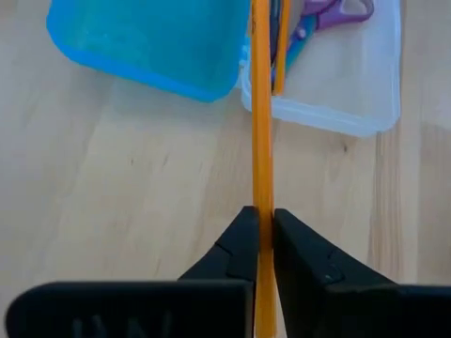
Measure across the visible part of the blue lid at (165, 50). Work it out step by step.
Actual span ≈ 14.0 cm
Edges: (61, 50), (241, 50)
Apparent span = 241 − 61 = 180 px
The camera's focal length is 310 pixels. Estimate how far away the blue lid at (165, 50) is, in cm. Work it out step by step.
Depth = focal length × actual span ÷ apparent span = 310 × 14.0 ÷ 180 = 24.1 cm
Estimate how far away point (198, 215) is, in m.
0.233
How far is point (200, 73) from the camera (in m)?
0.262
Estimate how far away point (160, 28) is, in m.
0.267
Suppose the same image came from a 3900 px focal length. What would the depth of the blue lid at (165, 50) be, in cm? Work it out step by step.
Depth = focal length × actual span ÷ apparent span = 3900 × 14.0 ÷ 180 = 303.3 cm
